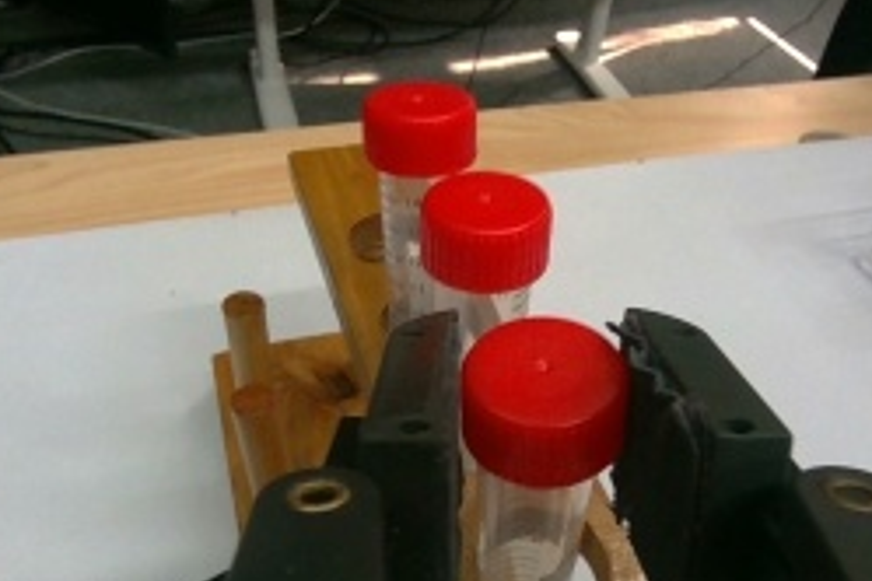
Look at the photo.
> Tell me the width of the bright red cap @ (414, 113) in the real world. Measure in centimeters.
roughly 1.9 centimetres
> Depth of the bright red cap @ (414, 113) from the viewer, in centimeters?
roughly 13.4 centimetres
